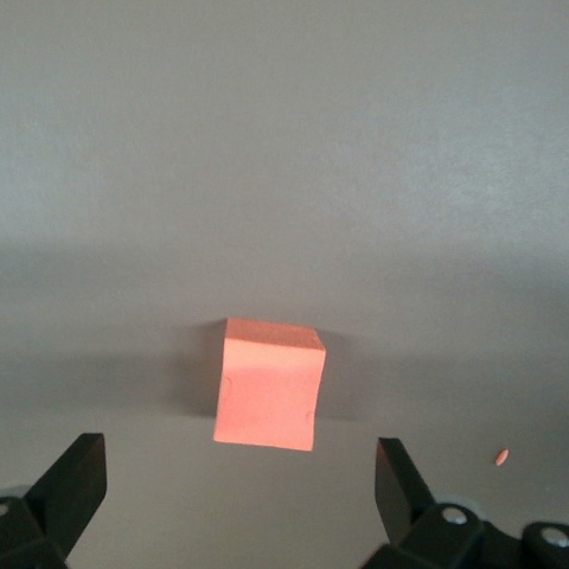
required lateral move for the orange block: right
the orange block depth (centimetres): 26.1
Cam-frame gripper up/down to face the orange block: up
